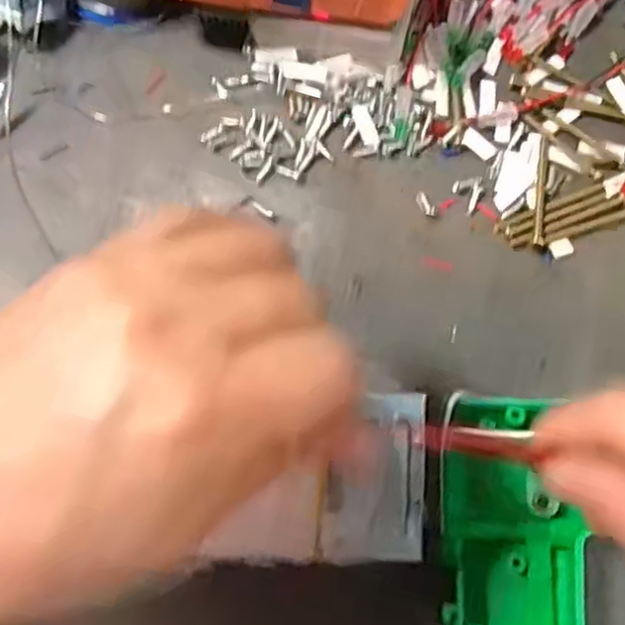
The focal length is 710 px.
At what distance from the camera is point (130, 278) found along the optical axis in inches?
6.48

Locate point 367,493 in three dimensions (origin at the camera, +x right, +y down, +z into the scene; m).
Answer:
(0.020, 0.065, 0.259)

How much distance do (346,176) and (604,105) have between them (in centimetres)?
12.9

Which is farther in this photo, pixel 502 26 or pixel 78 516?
pixel 502 26

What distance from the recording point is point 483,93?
33.2cm

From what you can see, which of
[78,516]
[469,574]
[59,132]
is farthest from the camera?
[59,132]

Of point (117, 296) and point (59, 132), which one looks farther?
point (59, 132)

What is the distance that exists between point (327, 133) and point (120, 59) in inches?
4.57

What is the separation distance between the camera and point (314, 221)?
32.3 cm

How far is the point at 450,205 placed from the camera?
31.7 centimetres

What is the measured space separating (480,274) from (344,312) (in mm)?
63

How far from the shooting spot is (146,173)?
0.335m

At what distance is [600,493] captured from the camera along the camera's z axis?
0.180 meters

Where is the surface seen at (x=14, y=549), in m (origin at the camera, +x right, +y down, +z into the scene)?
(-0.060, 0.047, 0.152)

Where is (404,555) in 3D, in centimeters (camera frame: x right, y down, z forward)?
(3.2, 8.4, 25.2)

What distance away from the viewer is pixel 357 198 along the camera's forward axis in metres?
0.324

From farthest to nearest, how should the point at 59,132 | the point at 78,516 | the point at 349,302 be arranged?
the point at 59,132 > the point at 349,302 > the point at 78,516

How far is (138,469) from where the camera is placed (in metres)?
0.147

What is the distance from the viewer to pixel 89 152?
33.9cm

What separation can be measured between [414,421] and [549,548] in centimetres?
7.0

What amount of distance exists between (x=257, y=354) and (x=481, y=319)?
6.55 inches

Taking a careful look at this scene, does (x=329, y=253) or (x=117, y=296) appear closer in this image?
(x=117, y=296)

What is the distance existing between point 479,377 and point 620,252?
8.7cm
